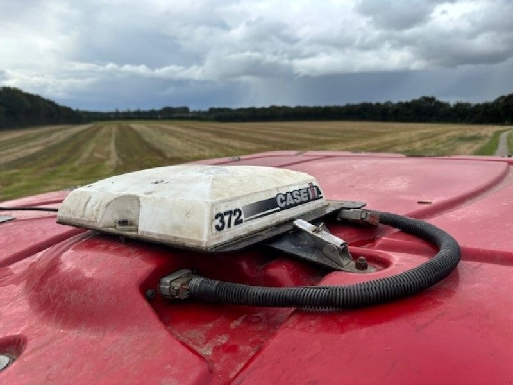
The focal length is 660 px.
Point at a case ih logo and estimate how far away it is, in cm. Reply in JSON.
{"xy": [281, 202], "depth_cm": 109.6}
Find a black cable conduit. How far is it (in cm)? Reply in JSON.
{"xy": [344, 292], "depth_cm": 86.8}
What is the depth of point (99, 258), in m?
1.008
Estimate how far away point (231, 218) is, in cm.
99.1
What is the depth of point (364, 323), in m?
0.842
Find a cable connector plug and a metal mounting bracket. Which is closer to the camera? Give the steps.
Cable connector plug: pixel (359, 216), depth ≈ 116.2 cm
Metal mounting bracket: pixel (317, 246), depth ≈ 101.1 cm
Compare the depths: 101.1 < 116.2
Closer: metal mounting bracket
